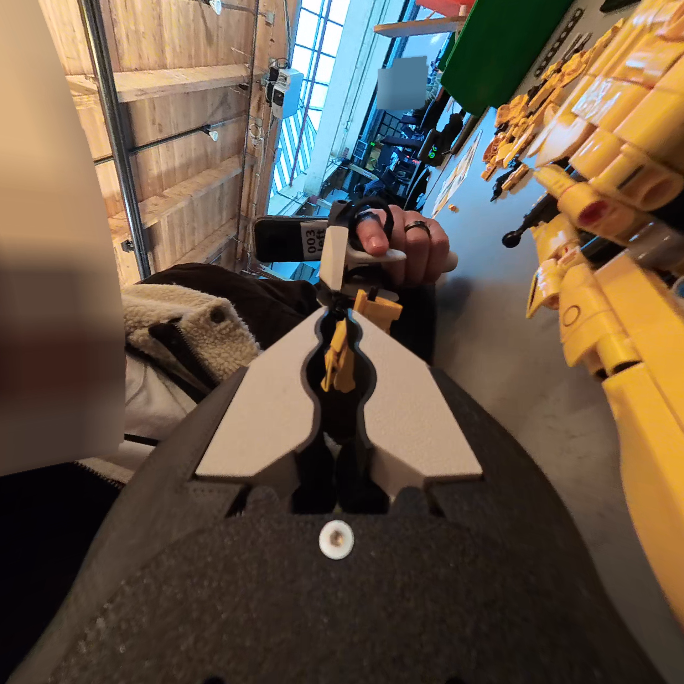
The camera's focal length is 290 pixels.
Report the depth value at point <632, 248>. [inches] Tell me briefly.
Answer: Point <632, 248> lies at roughly 2.8 inches from the camera.
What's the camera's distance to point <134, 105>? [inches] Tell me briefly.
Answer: From the viewpoint of this photo, point <134, 105> is 114.6 inches away.
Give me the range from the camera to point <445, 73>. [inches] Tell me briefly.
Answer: Point <445, 73> has a depth from the camera of 15.7 inches.
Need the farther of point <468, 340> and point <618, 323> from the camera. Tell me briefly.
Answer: Between point <468, 340> and point <618, 323>, the one lying at greater depth is point <468, 340>.
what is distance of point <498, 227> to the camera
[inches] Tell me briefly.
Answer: Point <498, 227> lies at roughly 10.3 inches from the camera.
